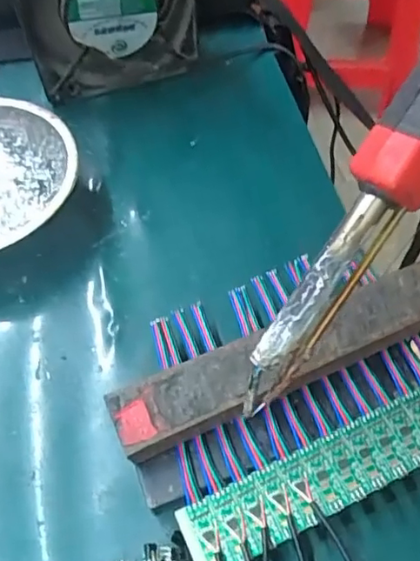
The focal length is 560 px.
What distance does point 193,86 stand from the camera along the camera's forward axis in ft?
1.417

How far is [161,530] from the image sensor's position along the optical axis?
0.892ft

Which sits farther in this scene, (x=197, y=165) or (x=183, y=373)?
(x=197, y=165)

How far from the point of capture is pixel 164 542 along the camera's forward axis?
0.269m

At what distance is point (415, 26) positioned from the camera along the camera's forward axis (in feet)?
4.316

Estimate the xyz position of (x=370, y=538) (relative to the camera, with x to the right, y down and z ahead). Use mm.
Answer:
(77, 124, 267)

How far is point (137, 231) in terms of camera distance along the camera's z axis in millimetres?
367

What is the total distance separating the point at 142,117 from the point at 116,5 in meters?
0.080

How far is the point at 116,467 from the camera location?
0.291 meters

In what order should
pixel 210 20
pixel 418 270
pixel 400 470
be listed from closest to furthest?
pixel 400 470 < pixel 418 270 < pixel 210 20

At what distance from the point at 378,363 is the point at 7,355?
20.6 centimetres

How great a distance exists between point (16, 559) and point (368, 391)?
188 mm

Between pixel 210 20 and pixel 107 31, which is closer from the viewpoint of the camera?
pixel 107 31

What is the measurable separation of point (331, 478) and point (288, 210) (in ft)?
0.595

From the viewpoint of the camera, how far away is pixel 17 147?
1.283ft

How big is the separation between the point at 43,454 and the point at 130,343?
2.90 inches

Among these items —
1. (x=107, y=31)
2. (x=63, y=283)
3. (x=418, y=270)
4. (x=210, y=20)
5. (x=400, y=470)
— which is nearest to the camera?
(x=400, y=470)

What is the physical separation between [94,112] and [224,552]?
12.49 inches

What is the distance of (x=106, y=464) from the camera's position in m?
0.292

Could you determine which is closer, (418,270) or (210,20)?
(418,270)

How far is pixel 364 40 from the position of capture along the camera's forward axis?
5.361ft

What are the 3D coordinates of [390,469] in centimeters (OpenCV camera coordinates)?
(8.8, 9.2, 27.0)

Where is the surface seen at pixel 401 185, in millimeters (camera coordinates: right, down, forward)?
(73, -36, 212)
